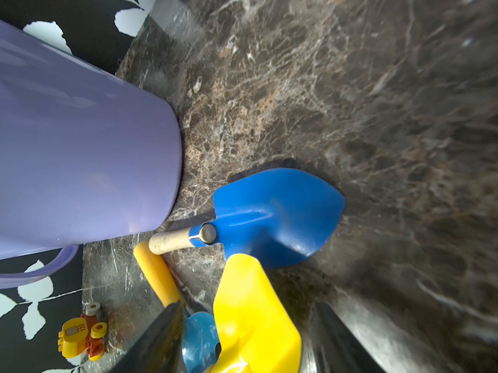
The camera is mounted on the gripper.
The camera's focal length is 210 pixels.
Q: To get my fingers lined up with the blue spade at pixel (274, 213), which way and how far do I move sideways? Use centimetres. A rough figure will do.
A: right by 2
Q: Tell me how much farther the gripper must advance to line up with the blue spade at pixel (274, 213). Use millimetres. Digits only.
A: 51
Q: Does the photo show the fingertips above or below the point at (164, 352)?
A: above
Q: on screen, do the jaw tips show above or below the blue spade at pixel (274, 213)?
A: below
